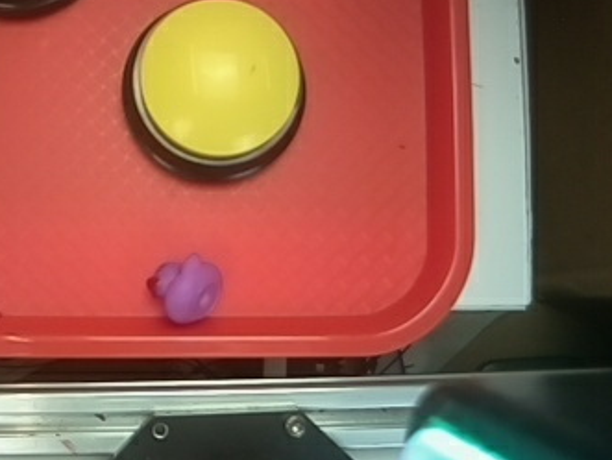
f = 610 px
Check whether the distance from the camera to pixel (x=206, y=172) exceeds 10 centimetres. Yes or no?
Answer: Yes.
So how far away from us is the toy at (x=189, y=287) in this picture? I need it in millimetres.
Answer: 267 millimetres.
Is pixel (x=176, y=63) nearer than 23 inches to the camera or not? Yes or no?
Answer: Yes.
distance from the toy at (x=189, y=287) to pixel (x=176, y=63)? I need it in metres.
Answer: 0.097 metres.
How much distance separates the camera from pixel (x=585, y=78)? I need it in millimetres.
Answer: 334 millimetres.
